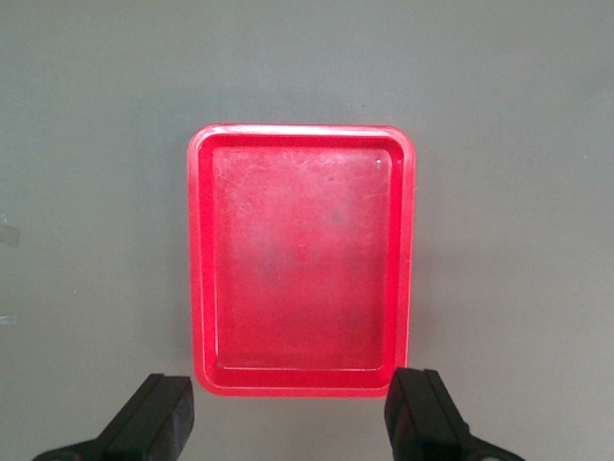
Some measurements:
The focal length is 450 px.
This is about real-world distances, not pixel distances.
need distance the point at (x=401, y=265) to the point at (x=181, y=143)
0.305 metres.
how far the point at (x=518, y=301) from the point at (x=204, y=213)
0.410 metres.
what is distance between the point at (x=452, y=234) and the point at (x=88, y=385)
0.514 metres.
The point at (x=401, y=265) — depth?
0.531 metres.
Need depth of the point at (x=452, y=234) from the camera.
0.551 metres.
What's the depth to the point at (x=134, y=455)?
0.140 metres.
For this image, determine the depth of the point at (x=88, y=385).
0.593 metres.
